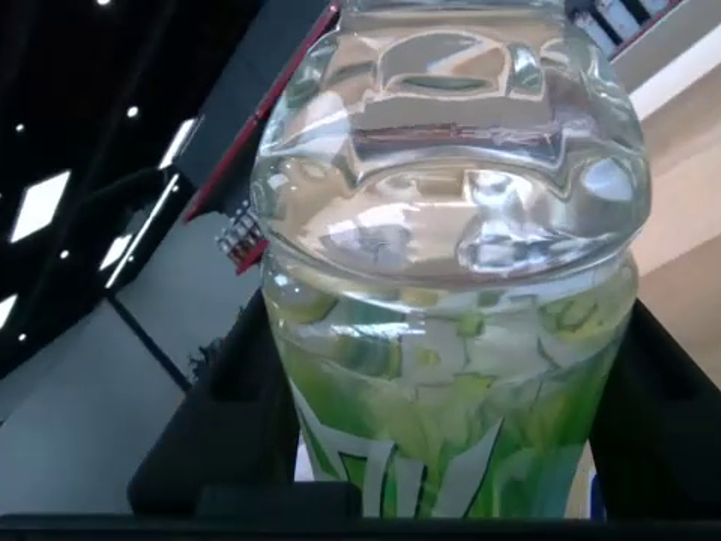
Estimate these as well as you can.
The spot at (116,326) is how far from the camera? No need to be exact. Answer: 60 cm
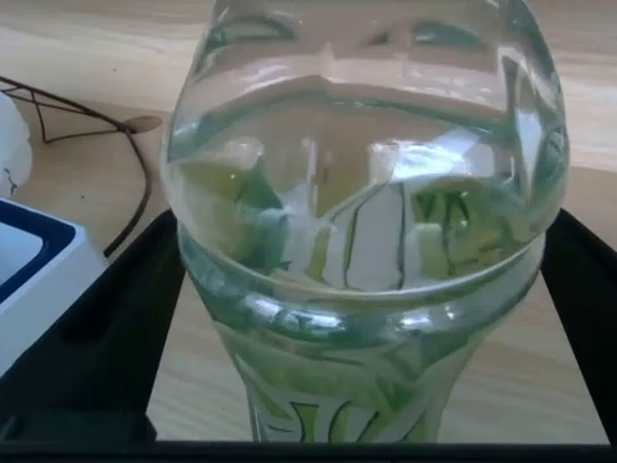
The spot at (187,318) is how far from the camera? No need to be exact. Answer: 25 cm
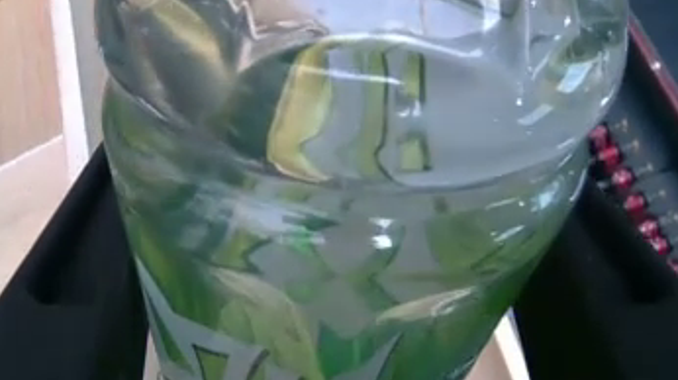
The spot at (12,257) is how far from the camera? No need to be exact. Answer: 42 cm
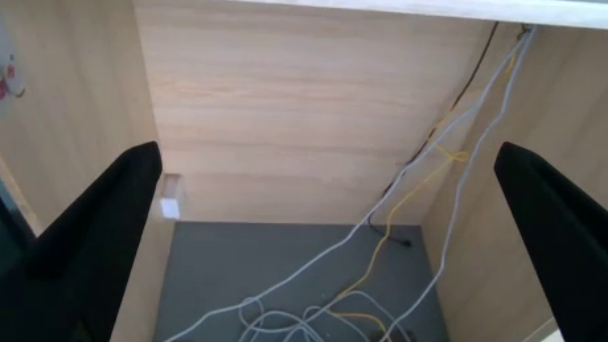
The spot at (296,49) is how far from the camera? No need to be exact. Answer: 86 cm
